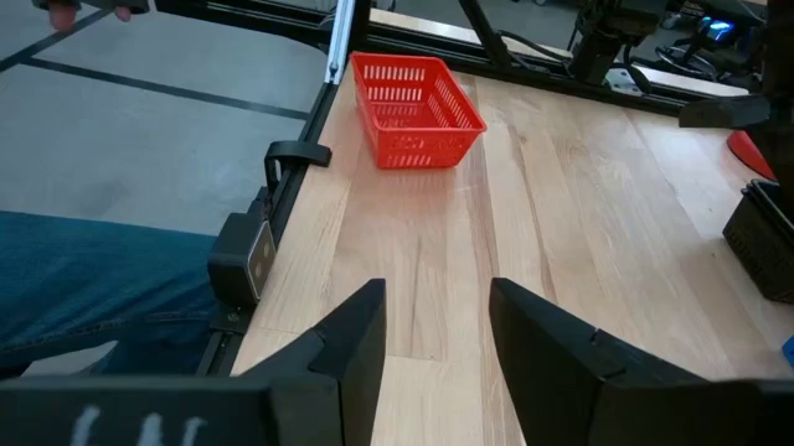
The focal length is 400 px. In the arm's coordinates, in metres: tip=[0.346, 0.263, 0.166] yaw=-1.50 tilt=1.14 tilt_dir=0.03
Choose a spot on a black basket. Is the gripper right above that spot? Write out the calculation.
Black basket: at (759, 229)
Spot straight below the gripper: below the picture
Offset right in the picture ~ 0.344 m
Offset up in the picture ~ 0.200 m
Picture right, in the arm's axes = (cos(yaw), sin(yaw)) = (cos(-1.50), sin(-1.50)) = (0.071, -0.997)
Picture up, in the arm's axes = (-sin(yaw), cos(yaw)) = (0.997, 0.071)
Move = offset right * picture right + offset up * picture up = 0.344 * (0.071, -0.997) + 0.200 * (0.997, 0.071) = (0.224, -0.329) m
New position = tip + move = (0.346, 0.263) + (0.224, -0.329) = (0.570, -0.066) m
Length of the move = sqrt(0.224**2 + (-0.329)**2) = 0.398 m
Lined up (within 0.02 m)? 0.398 >= 0.02, so no
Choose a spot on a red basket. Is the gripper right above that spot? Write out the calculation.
Red basket: at (414, 88)
Spot straight below the gripper: below the picture
Offset right in the picture ~ 0.018 m
Offset up in the picture ~ 0.395 m
Picture right, in the arm's axes = (cos(yaw), sin(yaw)) = (cos(-1.50), sin(-1.50)) = (0.071, -0.997)
Picture up, in the arm's axes = (-sin(yaw), cos(yaw)) = (0.997, 0.071)
Move = offset right * picture right + offset up * picture up = 0.018 * (0.071, -0.997) + 0.395 * (0.997, 0.071) = (0.395, 0.010) m
New position = tip + move = (0.346, 0.263) + (0.395, 0.010) = (0.741, 0.273) m
Length of the move = sqrt(0.395**2 + 0.010**2) = 0.395 m
Lined up (within 0.02 m)? 0.395 >= 0.02, so no
